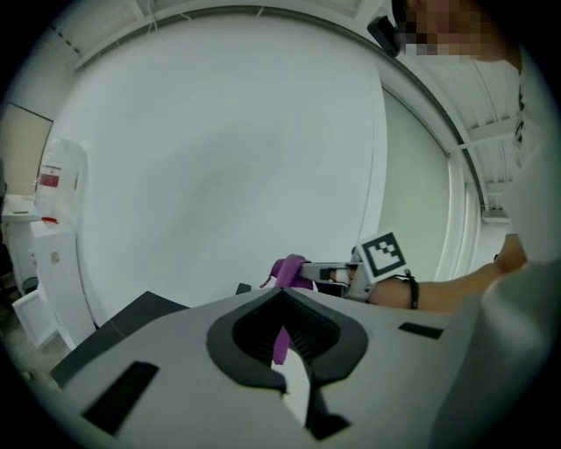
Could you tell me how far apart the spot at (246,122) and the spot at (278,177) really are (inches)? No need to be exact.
Roughly 10 inches.
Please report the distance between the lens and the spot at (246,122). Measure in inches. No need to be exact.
Close to 16 inches.
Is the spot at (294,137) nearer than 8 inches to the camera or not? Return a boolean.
False
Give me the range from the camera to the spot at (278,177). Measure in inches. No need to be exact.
Estimated at 17 inches.
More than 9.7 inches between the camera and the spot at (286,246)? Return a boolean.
True
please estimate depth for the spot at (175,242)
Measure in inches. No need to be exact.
Its depth is about 16 inches.
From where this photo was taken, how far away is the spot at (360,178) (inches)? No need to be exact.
Close to 20 inches.
